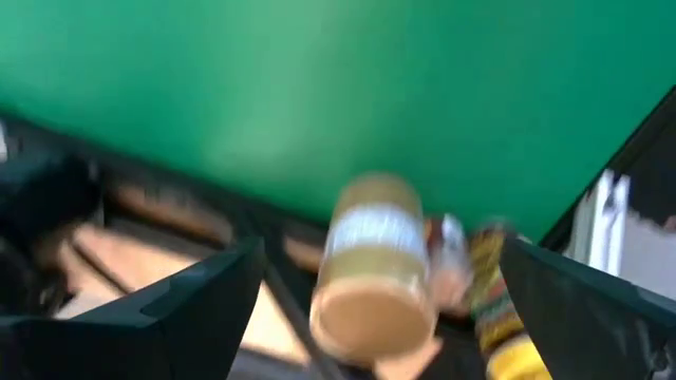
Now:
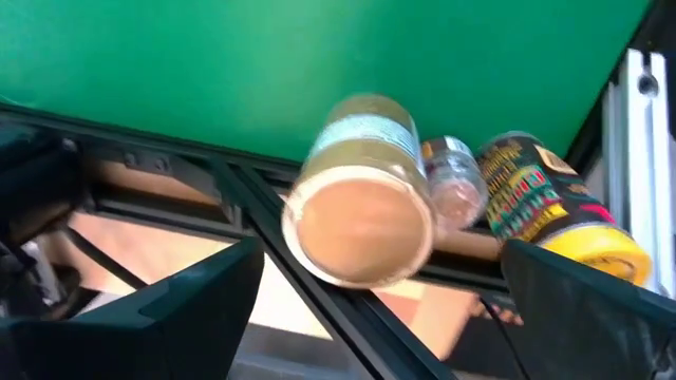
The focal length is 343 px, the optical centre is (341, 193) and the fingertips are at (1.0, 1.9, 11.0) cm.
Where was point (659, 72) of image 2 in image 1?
[623, 195]
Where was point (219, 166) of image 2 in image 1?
[235, 211]
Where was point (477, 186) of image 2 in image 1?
[466, 268]
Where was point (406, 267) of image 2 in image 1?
[407, 351]
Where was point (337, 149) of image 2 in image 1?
[359, 253]
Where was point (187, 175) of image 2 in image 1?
[204, 217]
